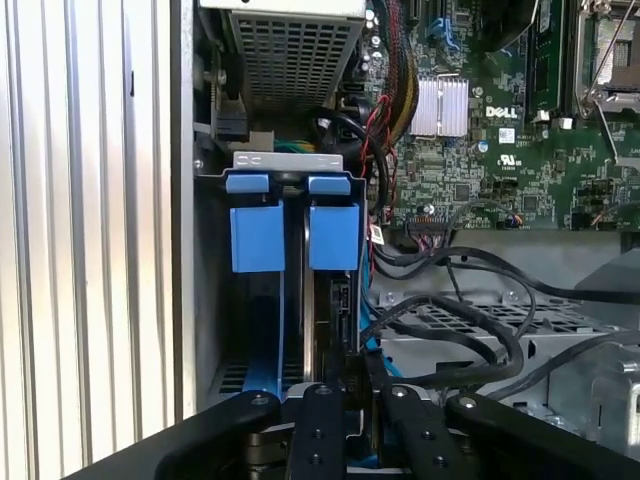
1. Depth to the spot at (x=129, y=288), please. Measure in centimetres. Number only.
29.9
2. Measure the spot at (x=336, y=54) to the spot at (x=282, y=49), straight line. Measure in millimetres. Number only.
26
